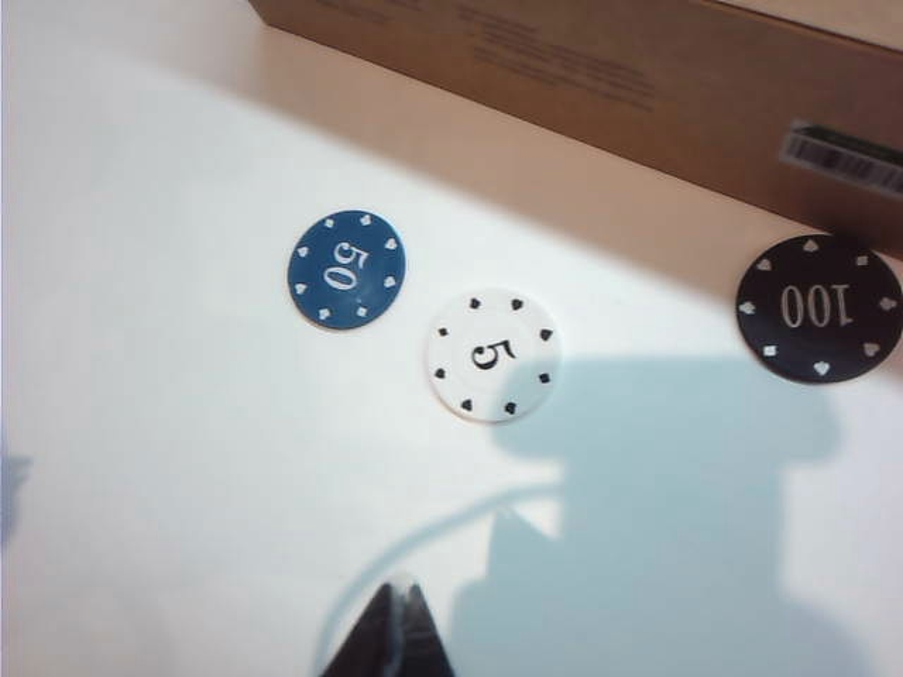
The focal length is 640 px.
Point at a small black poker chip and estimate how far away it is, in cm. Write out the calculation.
Location: (820, 299)
Endpoints: (819, 234), (819, 382)
Size in the image = 382 − 234 = 148 px
True size ≈ 3.8 cm
Depth = focal length × true size / size in the image = 640 × 3.8 / 148 = 16.4 cm
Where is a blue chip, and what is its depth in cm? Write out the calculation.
Location: (346, 268)
Endpoints: (303, 313), (390, 226)
Size in the image = √((390 − 303)² + (313 − 226)²) = 123 px
True size ≈ 3.8 cm
Depth = focal length × true size / size in the image = 640 × 3.8 / 123 = 19.8 cm
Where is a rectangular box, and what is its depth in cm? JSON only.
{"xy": [769, 109], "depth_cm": 13.6}
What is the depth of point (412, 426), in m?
0.183
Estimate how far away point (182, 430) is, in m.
0.202
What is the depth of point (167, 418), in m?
0.204
